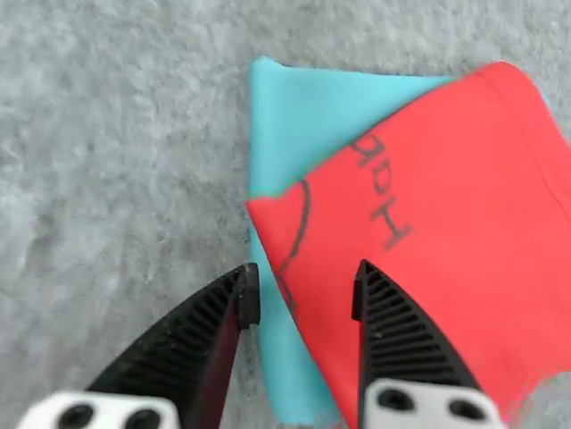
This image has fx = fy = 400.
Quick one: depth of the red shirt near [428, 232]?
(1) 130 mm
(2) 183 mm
(2)

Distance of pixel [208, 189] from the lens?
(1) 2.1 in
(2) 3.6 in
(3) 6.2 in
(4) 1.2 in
(3)

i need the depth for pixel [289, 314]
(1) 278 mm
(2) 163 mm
(2)

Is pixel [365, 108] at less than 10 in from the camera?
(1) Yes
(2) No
(1)

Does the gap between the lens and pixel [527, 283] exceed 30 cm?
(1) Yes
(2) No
(2)

